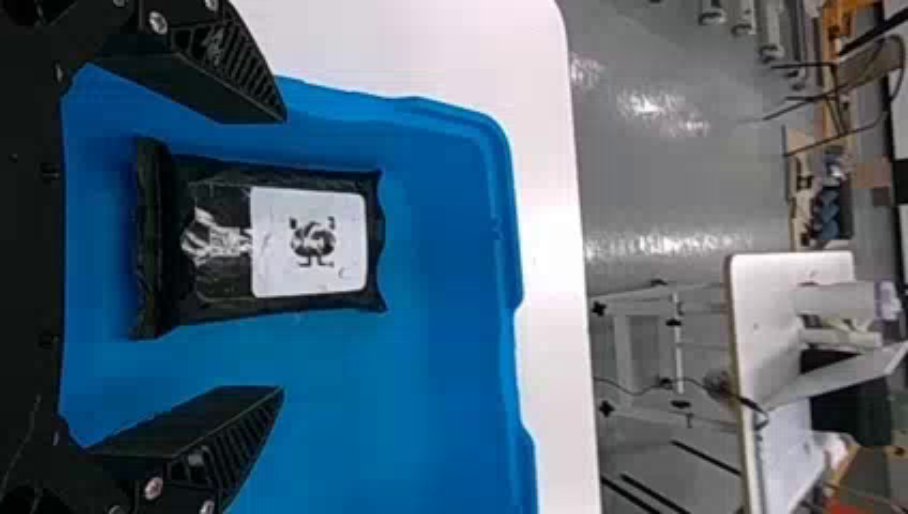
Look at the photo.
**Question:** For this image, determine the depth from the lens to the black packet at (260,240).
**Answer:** Looks like 23.6 centimeters.

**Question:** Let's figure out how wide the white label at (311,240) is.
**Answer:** Around 6.6 centimeters across.

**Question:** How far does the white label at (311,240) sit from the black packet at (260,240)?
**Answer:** roughly 2.8 centimeters

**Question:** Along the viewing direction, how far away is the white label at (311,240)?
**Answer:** It's about 25.6 centimeters away.

